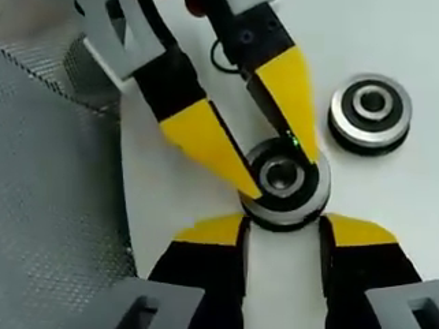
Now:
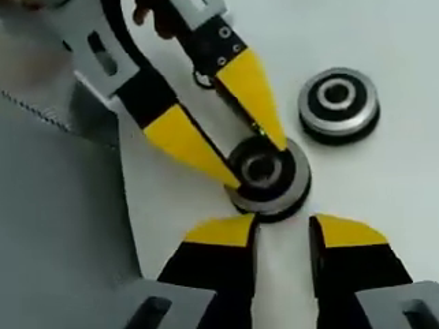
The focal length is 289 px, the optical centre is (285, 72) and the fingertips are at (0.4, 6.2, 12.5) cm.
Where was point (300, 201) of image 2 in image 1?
[318, 210]
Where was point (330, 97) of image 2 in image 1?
[365, 104]
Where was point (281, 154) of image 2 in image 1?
[307, 165]
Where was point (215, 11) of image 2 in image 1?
out of view
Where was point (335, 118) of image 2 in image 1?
[368, 128]
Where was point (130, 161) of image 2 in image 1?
[131, 145]
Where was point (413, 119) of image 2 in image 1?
out of view
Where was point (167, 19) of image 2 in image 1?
out of view
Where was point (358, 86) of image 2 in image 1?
[395, 98]
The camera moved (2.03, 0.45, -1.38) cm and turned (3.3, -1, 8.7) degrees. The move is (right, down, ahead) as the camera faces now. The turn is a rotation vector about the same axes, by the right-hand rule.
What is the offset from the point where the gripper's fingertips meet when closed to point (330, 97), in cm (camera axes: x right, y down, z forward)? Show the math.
In image 1: (365, 104)
Lens distortion: small
Without the rotation = (365, 104) rotated by (-3.3, 1, -8.7) degrees = (376, 108)
Shift in x = 376 - 330 = 46 px
Pixels from centre = 376 - 285 = 91 px
Depth = (focal length * move right - pixels from centre * move ahead) / shift = (289 * 2.03 - 91 * (-1.38)) / 46 = (586.67 - (-125.58)) / 46 = 712.25 / 46 = 15.5 cm
Right of the camera = (x - centre x) * depth / focal length = (330 - 285) * 15.5 / 289 = 2.4 cm
Down from the camera = (y - centre y) * depth / focal length = (97 - 72) * 15.5 / 289 = 1.3 cm
From the fingertips = (right, down, depth) - fingertips = (2.4, 1.3, 15.5) - (0.4, 6.2, 12.5) = (2.0, -4.9, 3.0) cm
Would the fingertips close on that exact spot? no
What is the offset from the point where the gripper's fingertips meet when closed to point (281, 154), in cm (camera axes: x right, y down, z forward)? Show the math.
In image 1: (307, 165)
Lens distortion: small
Without the rotation = (307, 165) rotated by (-3.3, 1, -8.7) degrees = (328, 179)
Shift in x = 328 - 281 = 47 px
Pixels from centre = 328 - 285 = 43 px
Depth = (focal length * move right - pixels from centre * move ahead) / shift = (289 * 2.03 - 43 * (-1.38)) / 47 = (586.67 - (-59.34)) / 47 = 646.01 / 47 = 13.7 cm
Right of the camera = (x - centre x) * depth / focal length = (281 - 285) * 13.7 / 289 = -0.2 cm
Down from the camera = (y - centre y) * depth / focal length = (154 - 72) * 13.7 / 289 = 3.9 cm
From the fingertips = (right, down, depth) - fingertips = (-0.2, 3.9, 13.7) - (0.4, 6.2, 12.5) = (-0.6, -2.3, 1.2) cm
Would the fingertips close on that exact spot? no
